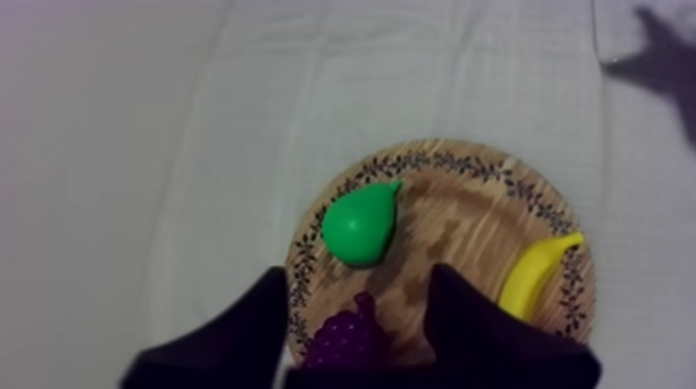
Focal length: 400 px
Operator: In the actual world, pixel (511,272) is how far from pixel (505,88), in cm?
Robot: It's about 20 centimetres.
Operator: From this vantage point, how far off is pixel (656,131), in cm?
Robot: That's 32 centimetres.
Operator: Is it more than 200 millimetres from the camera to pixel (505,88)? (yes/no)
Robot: Yes.
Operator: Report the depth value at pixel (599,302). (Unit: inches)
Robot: Estimated at 13 inches.
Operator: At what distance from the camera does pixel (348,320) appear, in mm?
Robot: Around 367 millimetres.
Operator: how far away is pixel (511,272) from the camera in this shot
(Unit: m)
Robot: About 0.33 metres.
